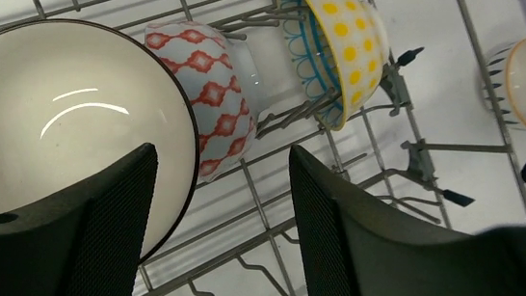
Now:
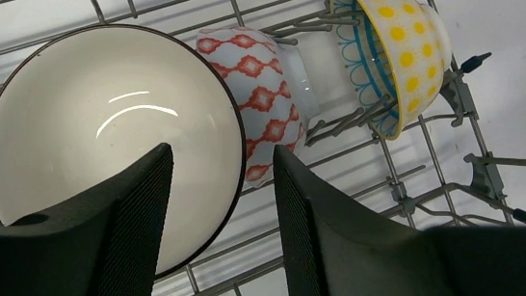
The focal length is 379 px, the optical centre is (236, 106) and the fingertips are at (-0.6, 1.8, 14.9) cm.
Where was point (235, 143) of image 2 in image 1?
[188, 139]
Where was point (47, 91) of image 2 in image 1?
out of view
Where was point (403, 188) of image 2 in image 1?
[347, 175]
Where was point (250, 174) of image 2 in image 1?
[203, 169]
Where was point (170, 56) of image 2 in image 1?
[117, 52]
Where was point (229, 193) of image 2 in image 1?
[184, 189]
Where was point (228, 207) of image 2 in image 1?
[183, 203]
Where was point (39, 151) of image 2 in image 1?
out of view
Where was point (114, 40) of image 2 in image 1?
[56, 35]
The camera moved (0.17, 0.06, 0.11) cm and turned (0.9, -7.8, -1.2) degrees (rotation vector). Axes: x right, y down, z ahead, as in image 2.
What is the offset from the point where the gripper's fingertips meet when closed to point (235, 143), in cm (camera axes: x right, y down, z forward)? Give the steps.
In image 1: (188, 139)
Lens distortion: small
Without the rotation = (188, 139) rotated by (-0.9, 7.8, 1.2) degrees = (239, 144)
Disparity in x = 239 - 235 = 4 px, too small to triangulate
Estimated depth ≈ 16.5 cm
Right of the camera = (x - centre x) * depth / focal length = (235 - 236) * 16.5 / 379 = 0.0 cm
Down from the camera = (y - centre y) * depth / focal length = (143 - 106) * 16.5 / 379 = 1.6 cm
Offset = (right, down, depth) - fingertips = (0.0, 1.6, 16.5) - (-0.6, 1.8, 14.9) = (0.6, -0.2, 1.6) cm
Between the fingers? maybe
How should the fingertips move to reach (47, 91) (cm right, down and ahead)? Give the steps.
In image 1: out of view, so can't triangulate
Estimated depth ≈ 17.3 cm
Right of the camera = (x - centre x) * depth / focal length = (47 - 236) * 17.3 / 379 = -8.6 cm
Down from the camera = (y - centre y) * depth / focal length = (91 - 106) * 17.3 / 379 = -0.7 cm
Offset = (right, down, depth) - fingertips = (-8.6, -0.7, 17.3) - (-0.6, 1.8, 14.9) = (-8.0, -2.5, 2.4) cm
Between the fingers? no
